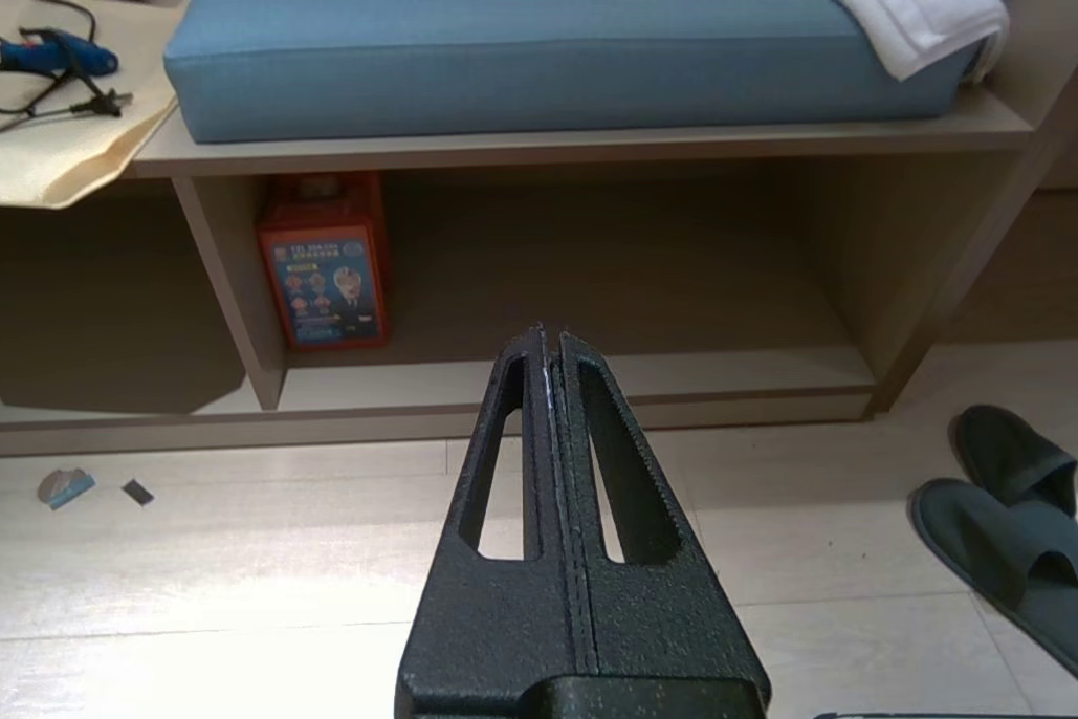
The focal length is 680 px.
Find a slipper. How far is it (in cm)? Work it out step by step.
Pixel: (1015, 569)
Edges: (1009, 617), (1065, 553)
Apparent size = √((1065 − 1009)² + (617 − 553)²) = 85 px
True size ≈ 9.2 cm
Depth = focal length × true size / apparent size = 680 × 9.2 / 85 = 73.6 cm
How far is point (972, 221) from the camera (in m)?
0.719
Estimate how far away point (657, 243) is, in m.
1.087
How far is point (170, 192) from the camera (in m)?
1.157
